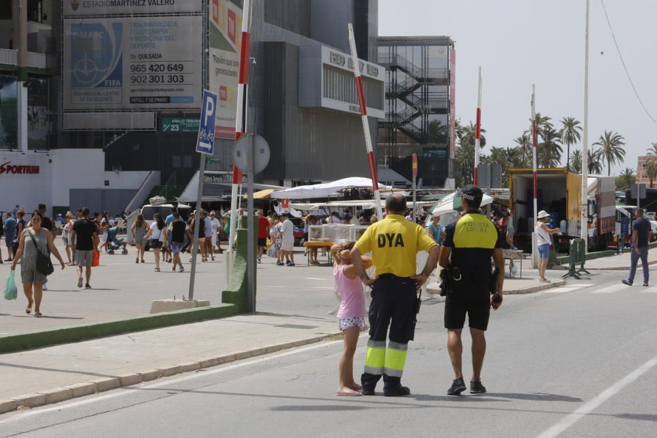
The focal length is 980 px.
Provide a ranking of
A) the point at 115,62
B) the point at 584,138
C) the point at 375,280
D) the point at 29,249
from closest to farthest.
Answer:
the point at 375,280 → the point at 29,249 → the point at 584,138 → the point at 115,62

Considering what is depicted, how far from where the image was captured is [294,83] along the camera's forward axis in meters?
76.5

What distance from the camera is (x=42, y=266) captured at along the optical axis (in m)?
15.2

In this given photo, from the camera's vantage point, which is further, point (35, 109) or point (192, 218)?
point (35, 109)

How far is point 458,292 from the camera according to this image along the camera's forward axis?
8.50 metres

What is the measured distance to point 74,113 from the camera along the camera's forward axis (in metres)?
68.8

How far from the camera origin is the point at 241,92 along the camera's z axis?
15.8 metres

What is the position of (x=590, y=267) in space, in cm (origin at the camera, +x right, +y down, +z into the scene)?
(804, 149, 3016)

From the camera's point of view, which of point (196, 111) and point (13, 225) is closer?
point (13, 225)

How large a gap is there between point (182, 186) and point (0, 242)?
2268cm

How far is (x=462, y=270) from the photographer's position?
849cm

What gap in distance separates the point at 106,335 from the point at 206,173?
52.3 m

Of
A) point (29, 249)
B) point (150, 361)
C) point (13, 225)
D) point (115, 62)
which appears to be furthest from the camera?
point (115, 62)

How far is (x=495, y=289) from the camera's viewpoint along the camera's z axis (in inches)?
339

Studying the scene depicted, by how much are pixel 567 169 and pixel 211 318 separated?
79.7 feet

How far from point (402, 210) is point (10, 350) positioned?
5193 mm

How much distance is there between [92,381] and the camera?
9344mm

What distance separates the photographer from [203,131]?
14.0 meters

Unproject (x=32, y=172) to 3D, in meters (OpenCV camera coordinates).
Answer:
(-20.72, -3.26, 68.88)

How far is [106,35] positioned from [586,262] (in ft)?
145

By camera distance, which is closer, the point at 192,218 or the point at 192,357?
the point at 192,357

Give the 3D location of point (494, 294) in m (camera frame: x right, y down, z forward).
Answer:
(1.46, 0.66, 8.63)

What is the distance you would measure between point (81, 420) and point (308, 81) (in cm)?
7029
